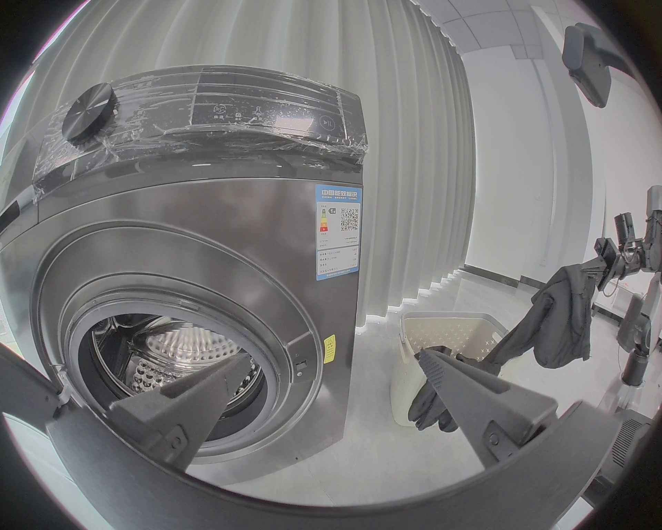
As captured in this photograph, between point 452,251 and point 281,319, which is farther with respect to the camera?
point 452,251

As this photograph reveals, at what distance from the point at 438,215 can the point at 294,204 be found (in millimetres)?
1402

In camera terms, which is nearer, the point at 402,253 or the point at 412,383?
the point at 412,383

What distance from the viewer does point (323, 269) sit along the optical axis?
21.3 cm

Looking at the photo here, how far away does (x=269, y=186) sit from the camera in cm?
15.3

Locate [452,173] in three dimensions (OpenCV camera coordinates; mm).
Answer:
(1021, -770, 1213)

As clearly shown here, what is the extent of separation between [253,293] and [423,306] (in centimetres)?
136.1

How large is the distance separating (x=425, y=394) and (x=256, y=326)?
401mm

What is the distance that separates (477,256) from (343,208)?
2433mm

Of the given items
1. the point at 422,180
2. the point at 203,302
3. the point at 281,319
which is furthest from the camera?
the point at 422,180

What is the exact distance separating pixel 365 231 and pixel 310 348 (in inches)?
26.76

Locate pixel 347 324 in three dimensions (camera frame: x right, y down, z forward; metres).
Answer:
(0.026, 0.090, 0.265)

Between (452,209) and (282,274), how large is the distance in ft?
5.506

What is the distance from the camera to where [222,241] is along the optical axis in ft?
0.481

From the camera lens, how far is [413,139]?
0.853 m

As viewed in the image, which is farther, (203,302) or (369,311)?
(369,311)

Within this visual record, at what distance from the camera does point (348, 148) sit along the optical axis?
0.174 metres

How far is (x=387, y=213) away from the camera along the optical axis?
0.905 meters

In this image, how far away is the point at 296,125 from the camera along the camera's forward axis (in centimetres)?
14.1

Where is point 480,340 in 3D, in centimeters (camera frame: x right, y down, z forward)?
(56.9, 28.5, 52.4)

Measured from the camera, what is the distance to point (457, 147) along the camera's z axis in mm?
1210

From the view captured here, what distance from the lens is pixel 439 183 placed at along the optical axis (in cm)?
114.1

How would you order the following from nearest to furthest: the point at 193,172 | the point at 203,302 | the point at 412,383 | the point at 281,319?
the point at 193,172 < the point at 203,302 < the point at 281,319 < the point at 412,383
